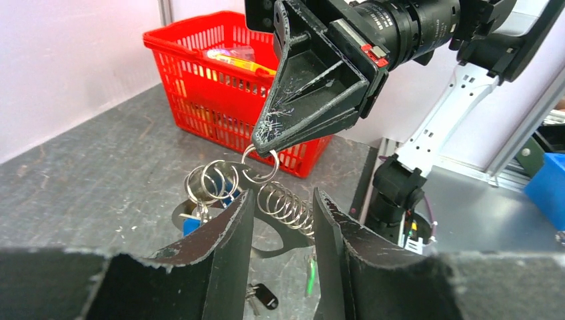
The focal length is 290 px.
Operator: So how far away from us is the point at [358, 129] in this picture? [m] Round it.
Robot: 0.84 meters
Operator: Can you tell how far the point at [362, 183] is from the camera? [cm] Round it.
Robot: 69 centimeters
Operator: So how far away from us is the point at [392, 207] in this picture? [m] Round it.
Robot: 0.55 meters
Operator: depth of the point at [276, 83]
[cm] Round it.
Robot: 19 centimeters
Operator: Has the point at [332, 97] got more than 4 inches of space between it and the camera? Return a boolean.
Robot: True
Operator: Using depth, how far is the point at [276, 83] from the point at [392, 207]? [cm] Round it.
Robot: 44 centimeters
